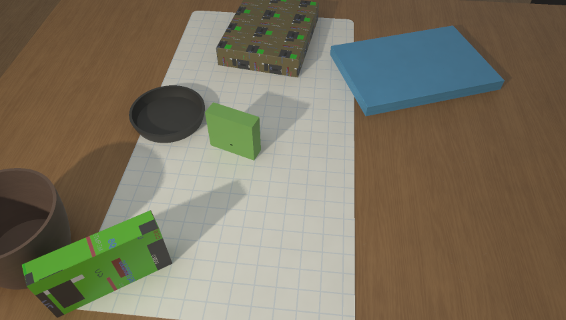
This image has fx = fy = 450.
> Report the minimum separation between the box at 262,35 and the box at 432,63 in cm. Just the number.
4.4
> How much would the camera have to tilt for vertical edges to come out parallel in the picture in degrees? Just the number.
49
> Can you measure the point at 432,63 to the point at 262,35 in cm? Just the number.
30.6
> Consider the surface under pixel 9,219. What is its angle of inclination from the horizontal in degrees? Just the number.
75
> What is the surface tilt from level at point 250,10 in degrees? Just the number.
0
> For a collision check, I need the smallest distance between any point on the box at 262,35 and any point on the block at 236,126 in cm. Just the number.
16.7
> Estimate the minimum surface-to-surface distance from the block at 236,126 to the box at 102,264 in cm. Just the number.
17.7
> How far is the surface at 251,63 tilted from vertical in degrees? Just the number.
0
